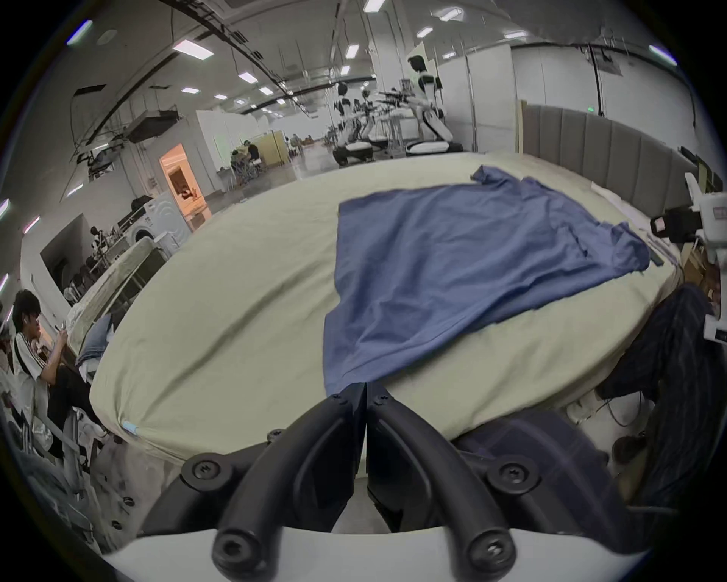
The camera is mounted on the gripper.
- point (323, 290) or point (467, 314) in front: Point (467, 314)
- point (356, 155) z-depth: 333.0 cm
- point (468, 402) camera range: 15.5 cm
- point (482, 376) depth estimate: 16.8 cm
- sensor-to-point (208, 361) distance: 23.2 cm
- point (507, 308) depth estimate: 21.1 cm
